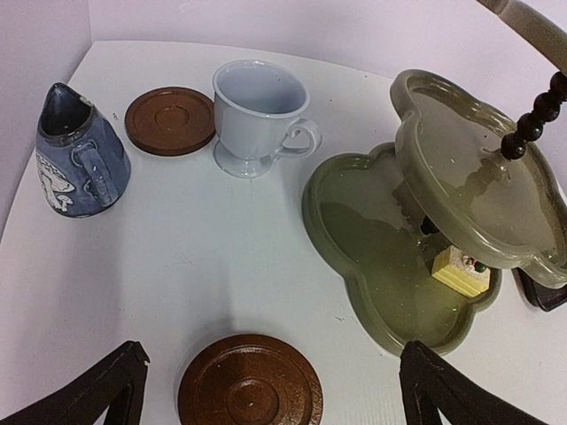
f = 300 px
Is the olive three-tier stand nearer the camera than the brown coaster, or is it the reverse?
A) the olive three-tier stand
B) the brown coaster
B

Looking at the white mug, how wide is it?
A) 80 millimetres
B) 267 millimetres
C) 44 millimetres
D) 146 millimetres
A

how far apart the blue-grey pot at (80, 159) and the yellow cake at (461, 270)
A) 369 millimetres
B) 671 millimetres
A

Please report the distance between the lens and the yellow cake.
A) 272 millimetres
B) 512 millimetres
A

